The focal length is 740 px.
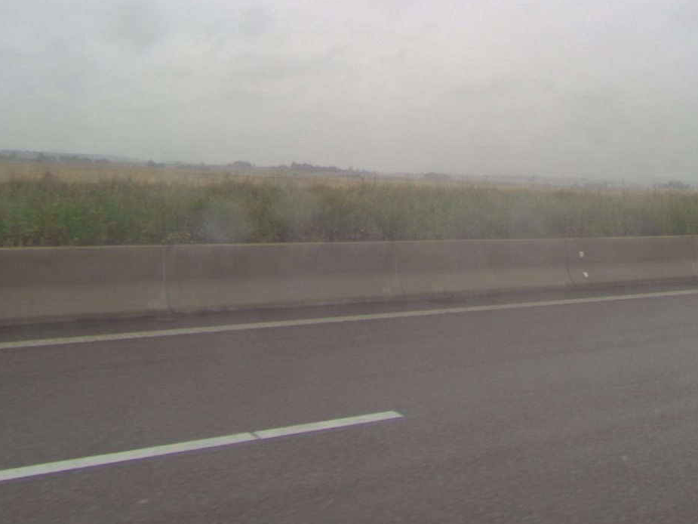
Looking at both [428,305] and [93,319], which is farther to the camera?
[428,305]

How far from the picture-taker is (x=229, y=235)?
10.1m

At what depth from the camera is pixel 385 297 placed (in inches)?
430

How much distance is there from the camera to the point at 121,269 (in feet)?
29.9

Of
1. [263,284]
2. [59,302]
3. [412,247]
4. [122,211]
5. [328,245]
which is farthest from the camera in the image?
[412,247]

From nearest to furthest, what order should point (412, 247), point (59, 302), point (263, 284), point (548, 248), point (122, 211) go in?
1. point (59, 302)
2. point (122, 211)
3. point (263, 284)
4. point (412, 247)
5. point (548, 248)

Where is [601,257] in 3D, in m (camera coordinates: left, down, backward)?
(-4.52, -0.10, -13.32)

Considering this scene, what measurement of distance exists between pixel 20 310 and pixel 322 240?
4017 mm

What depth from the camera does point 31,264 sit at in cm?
863

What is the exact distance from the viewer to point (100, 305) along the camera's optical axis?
8.90 metres

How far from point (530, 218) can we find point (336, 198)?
387 cm

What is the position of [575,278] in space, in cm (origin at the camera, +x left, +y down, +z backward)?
(-390, 27, -1282)

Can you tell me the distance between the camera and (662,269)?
14107mm

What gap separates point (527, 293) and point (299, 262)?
3.41m

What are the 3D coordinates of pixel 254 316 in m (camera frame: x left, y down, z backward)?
(1.10, 0.61, -8.76)

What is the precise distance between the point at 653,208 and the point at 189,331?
967cm

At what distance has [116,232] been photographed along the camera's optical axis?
372 inches

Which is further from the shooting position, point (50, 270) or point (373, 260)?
point (373, 260)

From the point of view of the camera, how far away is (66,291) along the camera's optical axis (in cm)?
874

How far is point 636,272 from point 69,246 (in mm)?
9866

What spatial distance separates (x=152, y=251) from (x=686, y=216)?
11151mm

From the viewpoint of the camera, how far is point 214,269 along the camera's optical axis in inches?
383

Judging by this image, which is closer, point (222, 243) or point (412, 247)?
point (222, 243)
